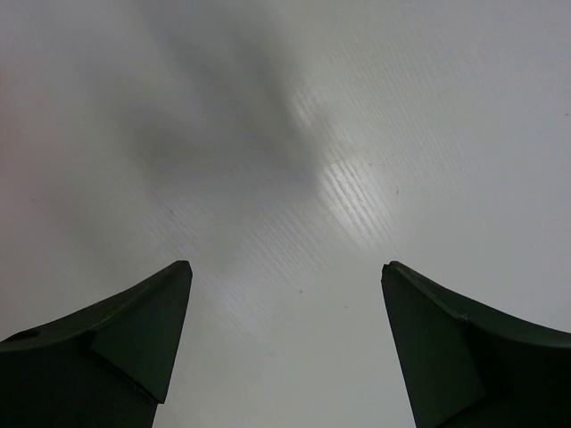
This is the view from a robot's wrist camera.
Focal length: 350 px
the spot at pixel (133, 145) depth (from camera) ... 23.8 cm.
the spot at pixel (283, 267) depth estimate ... 27.5 cm.
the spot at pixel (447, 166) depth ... 25.7 cm.
